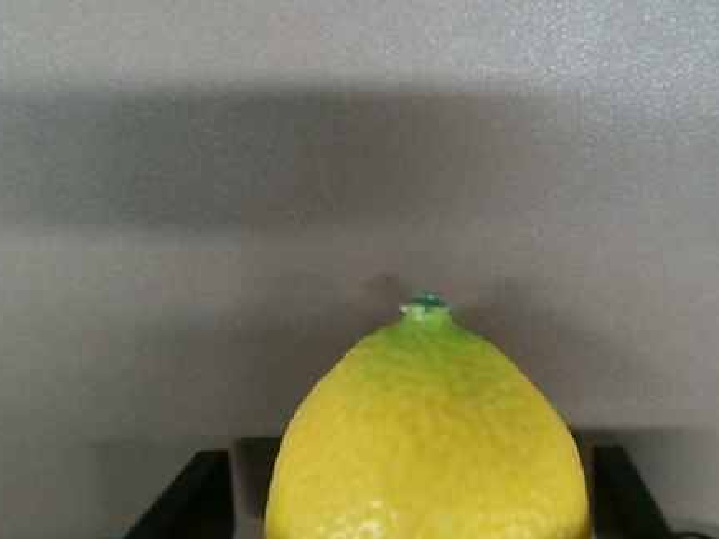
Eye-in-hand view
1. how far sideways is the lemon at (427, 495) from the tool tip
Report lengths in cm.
right 0.6 centimeters
